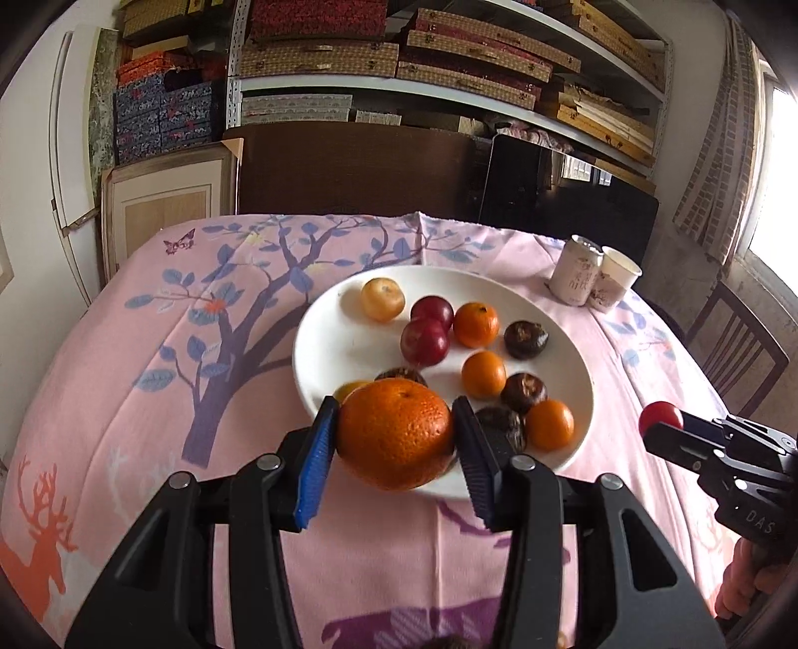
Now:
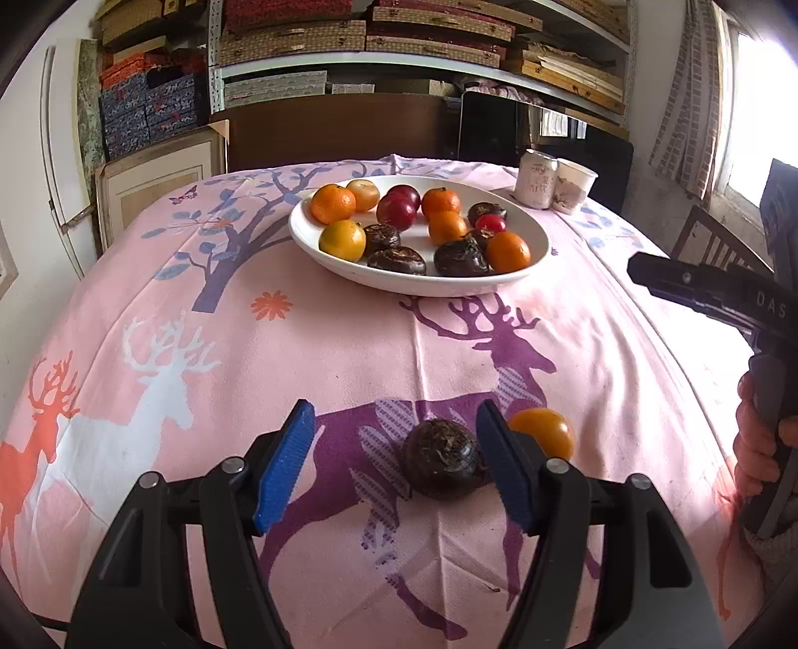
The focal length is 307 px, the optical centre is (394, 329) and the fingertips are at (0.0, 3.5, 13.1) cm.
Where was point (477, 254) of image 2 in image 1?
[517, 436]
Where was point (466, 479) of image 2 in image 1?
out of view
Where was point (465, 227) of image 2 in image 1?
[503, 373]
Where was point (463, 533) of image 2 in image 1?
out of view
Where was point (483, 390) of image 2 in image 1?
[496, 593]
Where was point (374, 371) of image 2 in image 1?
[390, 576]
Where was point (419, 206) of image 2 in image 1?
[450, 326]
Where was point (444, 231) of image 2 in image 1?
[480, 384]
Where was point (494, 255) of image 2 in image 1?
[535, 427]
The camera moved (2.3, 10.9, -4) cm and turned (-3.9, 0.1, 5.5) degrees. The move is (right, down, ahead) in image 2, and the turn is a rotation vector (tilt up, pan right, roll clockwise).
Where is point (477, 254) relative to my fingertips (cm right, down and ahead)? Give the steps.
In image 1: (517, 436)
Lens distortion: too large to triangulate
Estimated depth ~ 23.1 cm
Right of the camera ~ 6.5 cm
Down from the camera ~ -5.9 cm
From the fingertips = (right, down, depth) - fingertips = (6.5, -5.9, 23.1) - (0.0, 3.5, 13.1) = (6.5, -9.4, 10.0) cm
Would the fingertips close on that exact spot? no
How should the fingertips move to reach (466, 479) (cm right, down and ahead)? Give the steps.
In image 1: out of view, so can't triangulate
Estimated depth ~ 12.1 cm
Right of the camera ~ 3.2 cm
Down from the camera ~ 6.6 cm
From the fingertips = (right, down, depth) - fingertips = (3.2, 6.6, 12.1) - (0.0, 3.5, 13.1) = (3.2, 3.1, -1.0) cm
Would the fingertips close on that exact spot? no
